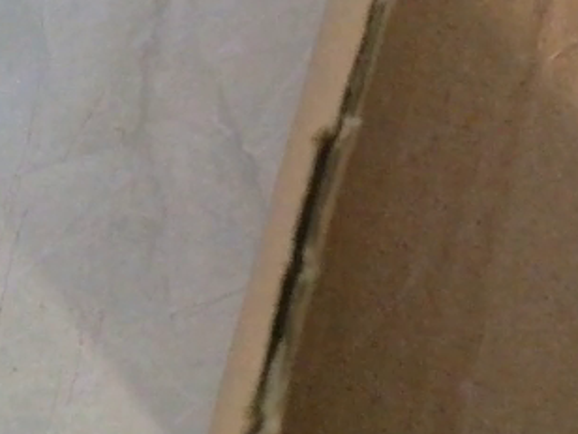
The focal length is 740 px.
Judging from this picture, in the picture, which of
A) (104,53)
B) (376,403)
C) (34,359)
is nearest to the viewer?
(376,403)

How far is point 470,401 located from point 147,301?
178 mm

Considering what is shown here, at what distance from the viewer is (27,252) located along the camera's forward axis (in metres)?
0.25

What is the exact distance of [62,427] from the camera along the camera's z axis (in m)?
0.23

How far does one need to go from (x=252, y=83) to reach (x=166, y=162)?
0.04 m

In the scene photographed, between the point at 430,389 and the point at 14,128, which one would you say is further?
the point at 14,128

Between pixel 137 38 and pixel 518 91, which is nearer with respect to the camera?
pixel 518 91

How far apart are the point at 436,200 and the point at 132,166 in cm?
19.0

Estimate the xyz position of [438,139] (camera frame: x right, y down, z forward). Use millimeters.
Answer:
(15, -8, 72)

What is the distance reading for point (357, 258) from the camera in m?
0.07

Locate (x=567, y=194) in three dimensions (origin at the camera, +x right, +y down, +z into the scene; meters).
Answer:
(0.028, -0.002, 0.072)

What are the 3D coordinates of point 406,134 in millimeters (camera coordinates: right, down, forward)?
(12, -8, 72)

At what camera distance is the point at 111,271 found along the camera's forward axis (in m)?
0.24

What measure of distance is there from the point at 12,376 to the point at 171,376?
0.177 ft

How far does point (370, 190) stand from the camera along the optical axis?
0.07 metres

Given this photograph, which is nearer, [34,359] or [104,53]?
[34,359]

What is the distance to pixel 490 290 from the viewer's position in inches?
2.79

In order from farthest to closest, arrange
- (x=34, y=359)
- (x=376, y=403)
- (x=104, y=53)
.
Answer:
1. (x=104, y=53)
2. (x=34, y=359)
3. (x=376, y=403)

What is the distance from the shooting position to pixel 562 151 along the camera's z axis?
73 mm

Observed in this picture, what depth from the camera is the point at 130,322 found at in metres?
0.24

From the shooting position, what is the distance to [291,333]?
0.231 ft

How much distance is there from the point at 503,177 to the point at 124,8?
22.0 centimetres

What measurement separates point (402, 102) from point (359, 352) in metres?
0.03
